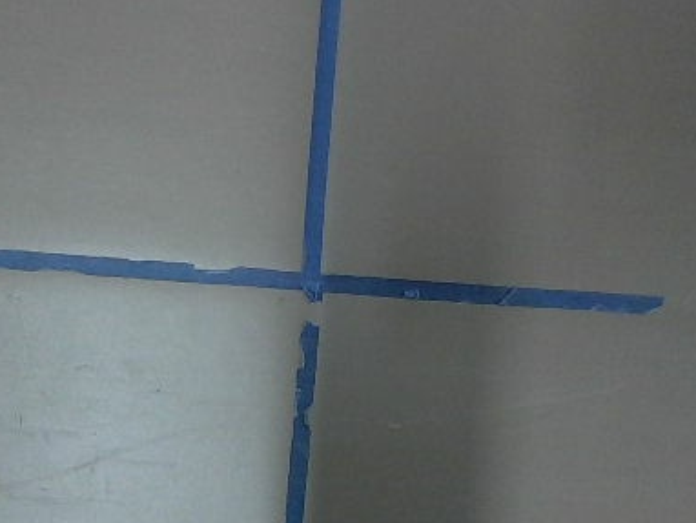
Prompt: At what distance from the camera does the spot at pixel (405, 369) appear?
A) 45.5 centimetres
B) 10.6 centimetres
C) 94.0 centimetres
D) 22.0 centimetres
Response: A

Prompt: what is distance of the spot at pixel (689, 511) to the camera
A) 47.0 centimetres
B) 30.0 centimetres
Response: A

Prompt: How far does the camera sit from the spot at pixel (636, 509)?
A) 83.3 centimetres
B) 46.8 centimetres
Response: B

